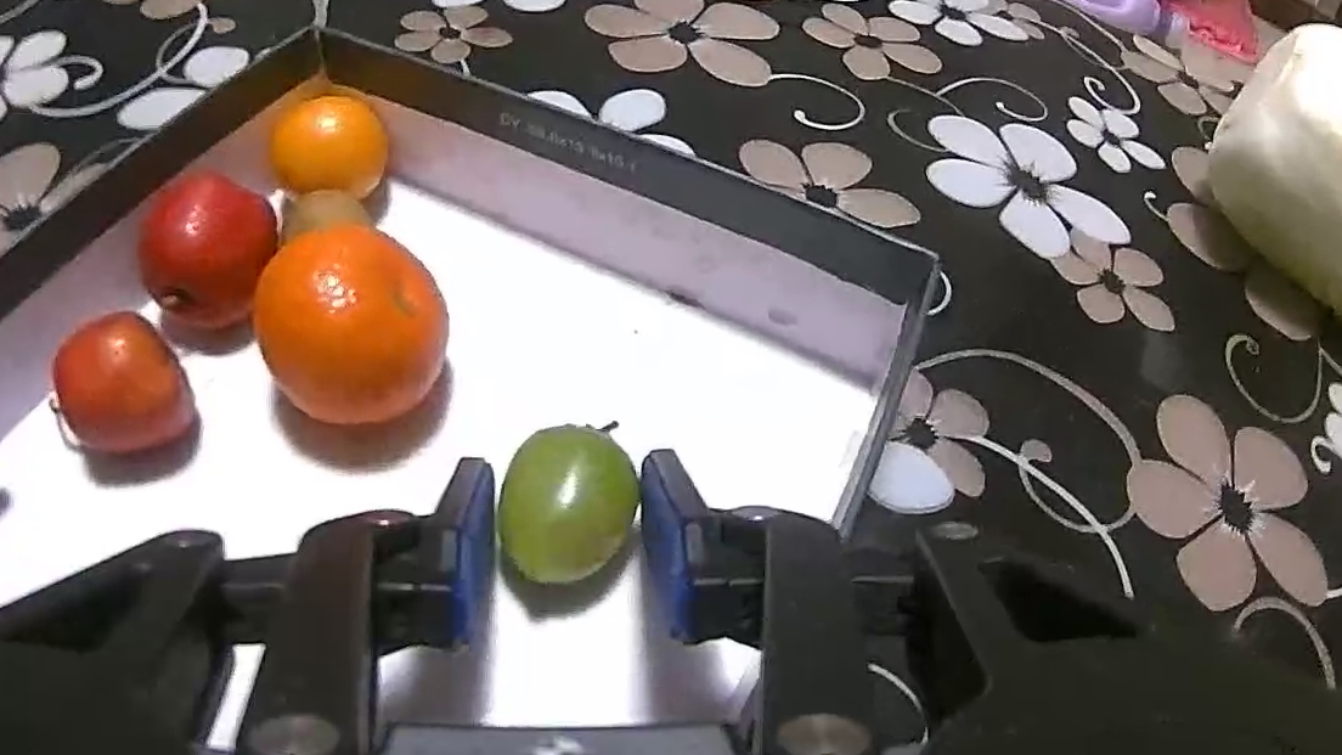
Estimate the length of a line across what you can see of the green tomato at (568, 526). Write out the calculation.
Actual size ≈ 2.8 cm
Edge pixels: (568, 424), (568, 586)
Apparent size = 586 − 424 = 162 px
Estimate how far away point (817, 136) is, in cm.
28.3
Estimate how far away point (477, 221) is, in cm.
24.1
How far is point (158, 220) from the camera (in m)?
0.194
